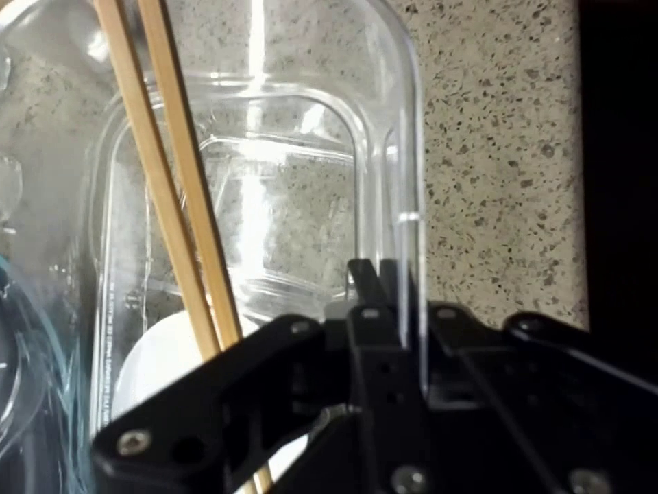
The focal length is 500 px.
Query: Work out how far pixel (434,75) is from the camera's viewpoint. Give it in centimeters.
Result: 33.3 cm.
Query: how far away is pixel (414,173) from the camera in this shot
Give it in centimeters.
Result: Maybe 14.0 cm.
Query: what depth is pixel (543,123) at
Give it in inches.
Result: The camera is 12.3 in from pixel (543,123).
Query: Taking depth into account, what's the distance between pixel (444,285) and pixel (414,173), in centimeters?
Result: Straight line: 18.6 cm.
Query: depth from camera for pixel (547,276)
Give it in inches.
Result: 11.9 in.
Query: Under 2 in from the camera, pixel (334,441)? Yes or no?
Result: no
